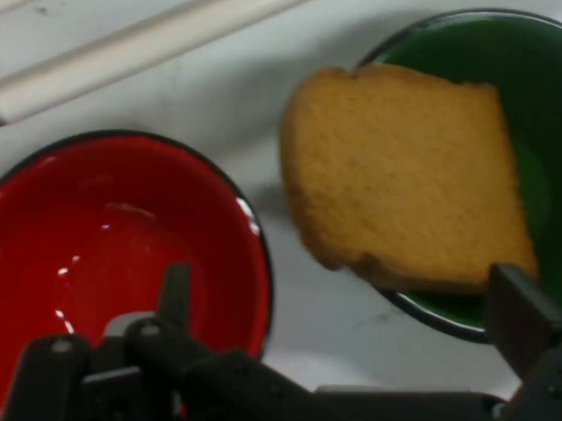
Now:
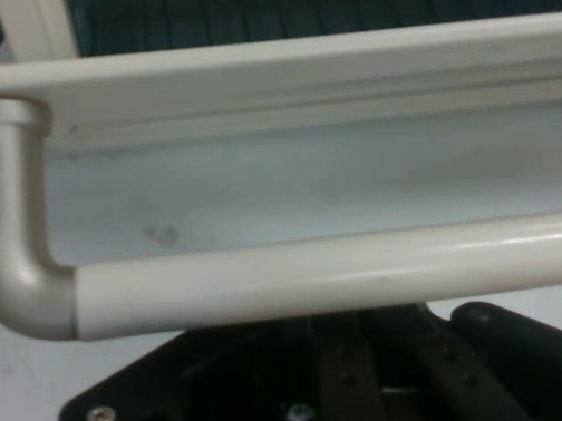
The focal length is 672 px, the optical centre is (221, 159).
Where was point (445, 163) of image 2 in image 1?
out of view
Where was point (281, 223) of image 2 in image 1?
out of view
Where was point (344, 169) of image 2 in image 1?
out of view
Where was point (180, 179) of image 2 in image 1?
out of view
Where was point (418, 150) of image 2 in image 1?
out of view
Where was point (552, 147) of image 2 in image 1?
out of view
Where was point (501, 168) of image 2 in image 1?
out of view
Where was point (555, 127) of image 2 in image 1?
out of view
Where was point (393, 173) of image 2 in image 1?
out of view
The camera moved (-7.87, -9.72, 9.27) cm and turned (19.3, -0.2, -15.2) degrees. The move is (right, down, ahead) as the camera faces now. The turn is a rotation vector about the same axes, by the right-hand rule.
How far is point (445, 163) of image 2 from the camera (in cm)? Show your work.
Match in image 1: out of view, so can't triangulate
Estimated depth ~ 42.2 cm
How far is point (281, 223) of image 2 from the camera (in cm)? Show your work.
Match in image 1: out of view, so can't triangulate
Estimated depth ~ 39.8 cm
